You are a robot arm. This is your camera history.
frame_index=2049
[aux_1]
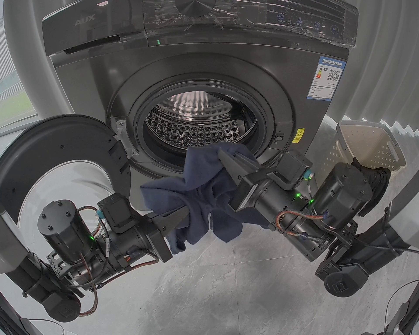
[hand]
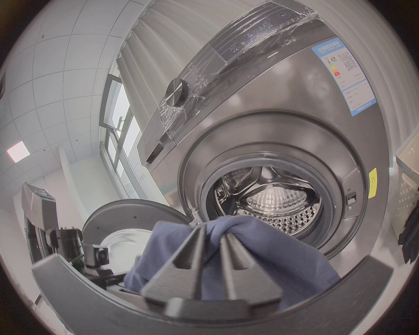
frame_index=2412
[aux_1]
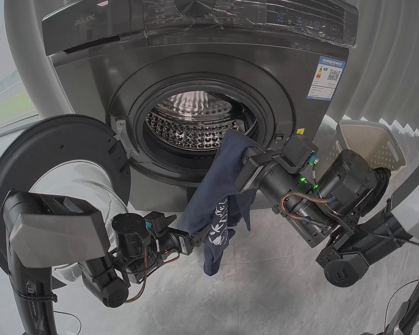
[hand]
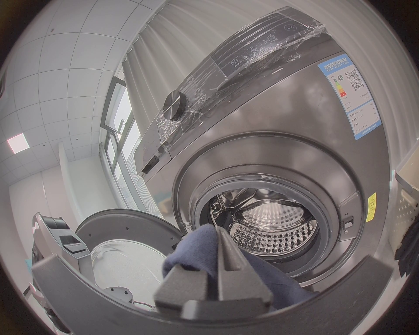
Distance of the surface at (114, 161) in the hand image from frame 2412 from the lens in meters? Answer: 2.606 meters
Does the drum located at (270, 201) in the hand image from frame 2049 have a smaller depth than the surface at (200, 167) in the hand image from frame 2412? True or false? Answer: False
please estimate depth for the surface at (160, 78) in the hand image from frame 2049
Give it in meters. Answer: 0.818 meters
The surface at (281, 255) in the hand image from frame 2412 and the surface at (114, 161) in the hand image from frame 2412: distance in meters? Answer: 3.783 meters
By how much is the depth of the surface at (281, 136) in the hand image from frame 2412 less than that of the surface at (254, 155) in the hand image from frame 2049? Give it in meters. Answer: 0.047 meters
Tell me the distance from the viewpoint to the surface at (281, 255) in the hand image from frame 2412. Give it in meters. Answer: 0.259 meters
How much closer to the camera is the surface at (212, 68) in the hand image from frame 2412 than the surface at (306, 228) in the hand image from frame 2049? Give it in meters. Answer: 0.080 meters
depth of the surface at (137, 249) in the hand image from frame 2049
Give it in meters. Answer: 0.249 meters
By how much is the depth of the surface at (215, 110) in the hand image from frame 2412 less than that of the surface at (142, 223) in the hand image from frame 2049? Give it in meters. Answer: 0.105 meters
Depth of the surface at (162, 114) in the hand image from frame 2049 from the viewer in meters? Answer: 0.254 meters
